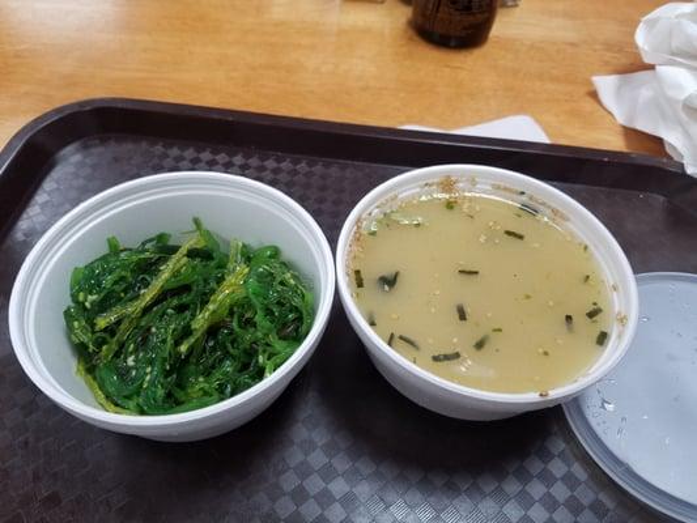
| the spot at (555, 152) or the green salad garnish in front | The green salad garnish. |
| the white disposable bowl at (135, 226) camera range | 32.6 cm. |
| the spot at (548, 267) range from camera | 32.0 cm. |
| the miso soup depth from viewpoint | 31.2 cm. |
